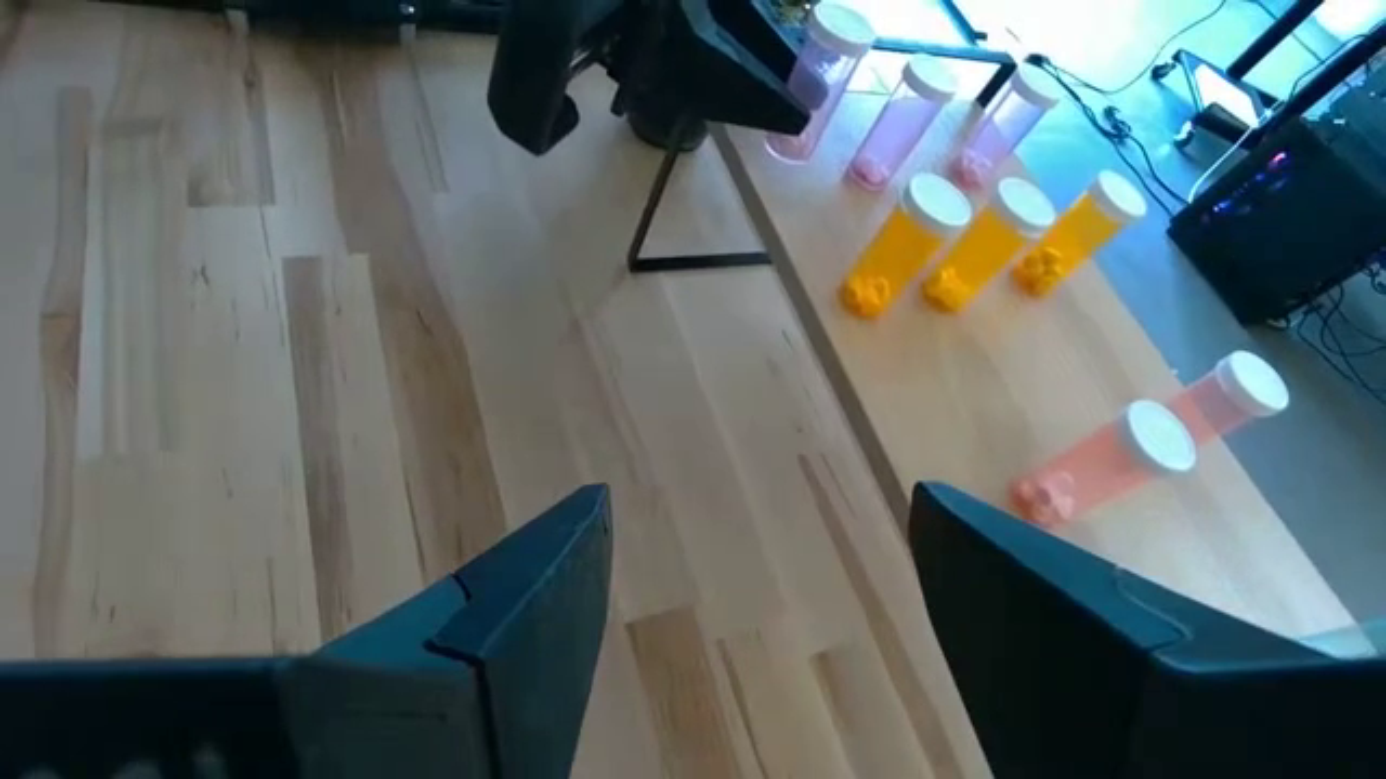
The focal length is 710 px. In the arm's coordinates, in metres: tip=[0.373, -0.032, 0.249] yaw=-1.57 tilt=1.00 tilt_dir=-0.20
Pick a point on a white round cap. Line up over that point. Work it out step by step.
White round cap: pixel (1248, 379)
Where the gripper would land: (563, 751)
Error right in the picture ≈ 0.221 m
Error up in the picture ≈ 0.109 m
Picture right, in the arm's axes = (cos(yaw), sin(yaw)) = (cos(-1.57), sin(-1.57)) = (0.001, -1.000)
Picture up, in the arm's axes = (-sin(yaw), cos(yaw)) = (1.000, 0.001)
Move = error right · picture right + error up · picture up = 0.221 · (0.001, -1.000) + 0.109 · (1.000, 0.001) = (0.109, -0.221) m
Goal = tip + move = (0.373, -0.032) + (0.109, -0.221) = (0.482, -0.253) m
Distance to move = √(0.109² + (-0.221)²) = 0.246 m
Lined up already (within 0.02 m)? 0.246 ≥ 0.02, so no
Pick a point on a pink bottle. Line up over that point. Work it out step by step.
Pink bottle: pixel (1138, 451)
Where the gripper would land: (563, 751)
Error right in the picture ≈ 0.156 m
Error up in the picture ≈ 0.069 m
Picture right, in the arm's axes = (cos(yaw), sin(yaw)) = (cos(-1.57), sin(-1.57)) = (0.001, -1.000)
Picture up, in the arm's axes = (-sin(yaw), cos(yaw)) = (1.000, 0.001)
Move = error right · picture right + error up · picture up = 0.156 · (0.001, -1.000) + 0.069 · (1.000, 0.001) = (0.069, -0.156) m
Goal = tip + move = (0.373, -0.032) + (0.069, -0.156) = (0.442, -0.188) m
Distance to move = √(0.069² + (-0.156)²) = 0.171 m
Lined up already (within 0.02 m)? 0.171 ≥ 0.02, so no
